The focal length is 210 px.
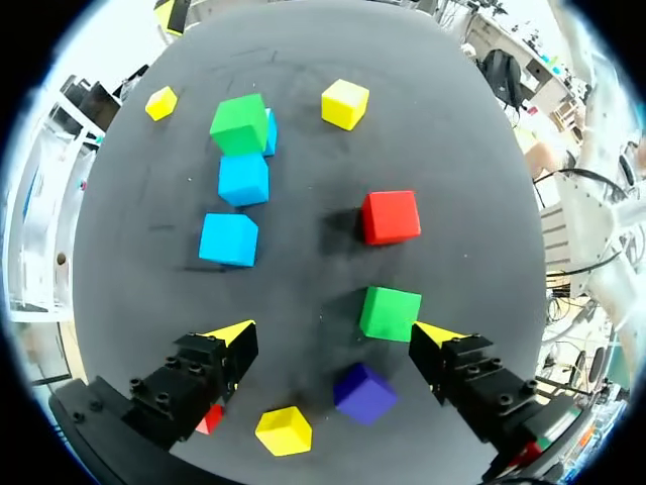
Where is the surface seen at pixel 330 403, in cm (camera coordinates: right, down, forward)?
(-0.2, 12.2, 13.3)

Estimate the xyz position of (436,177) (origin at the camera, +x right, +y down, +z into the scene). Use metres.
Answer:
(0.092, -0.062, 0.165)

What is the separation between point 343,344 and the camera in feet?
0.464

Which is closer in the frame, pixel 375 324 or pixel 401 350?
pixel 375 324

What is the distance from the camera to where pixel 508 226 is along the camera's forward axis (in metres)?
0.162

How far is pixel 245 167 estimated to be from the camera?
0.128 m

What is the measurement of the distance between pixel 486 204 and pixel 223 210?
23.6 centimetres

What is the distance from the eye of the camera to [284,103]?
0.173 meters

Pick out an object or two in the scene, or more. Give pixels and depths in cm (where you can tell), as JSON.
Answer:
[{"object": "loose green cube", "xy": [391, 314], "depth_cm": 11.7}, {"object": "yellow cube", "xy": [285, 431]}, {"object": "purple cube", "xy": [363, 392], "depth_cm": 10.8}, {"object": "red cube", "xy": [391, 216], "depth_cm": 12.6}]

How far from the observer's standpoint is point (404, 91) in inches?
7.19

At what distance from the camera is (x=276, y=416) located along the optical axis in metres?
0.119

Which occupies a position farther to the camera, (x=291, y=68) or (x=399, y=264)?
(x=291, y=68)

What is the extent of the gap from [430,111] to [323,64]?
13.9 cm

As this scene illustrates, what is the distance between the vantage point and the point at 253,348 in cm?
9.8

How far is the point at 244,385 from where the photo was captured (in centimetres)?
13.2

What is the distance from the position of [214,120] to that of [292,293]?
0.423 ft

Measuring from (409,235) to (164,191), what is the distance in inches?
8.66

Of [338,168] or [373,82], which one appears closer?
[338,168]
